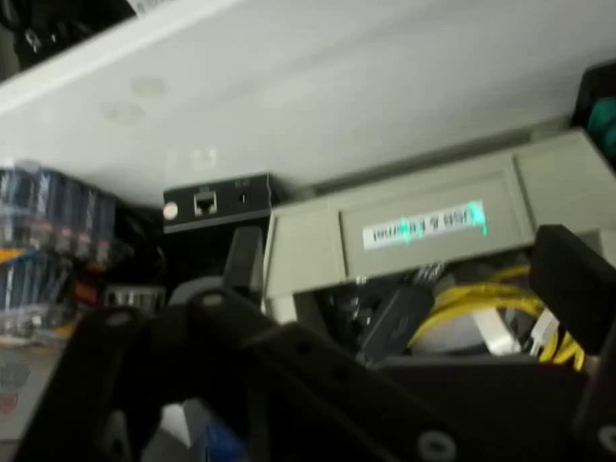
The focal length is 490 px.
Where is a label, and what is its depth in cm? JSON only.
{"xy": [426, 227], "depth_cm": 28.7}
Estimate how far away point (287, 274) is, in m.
0.302
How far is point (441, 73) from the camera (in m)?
0.269
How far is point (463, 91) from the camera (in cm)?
28.8
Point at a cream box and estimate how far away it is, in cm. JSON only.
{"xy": [306, 250], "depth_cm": 30.4}
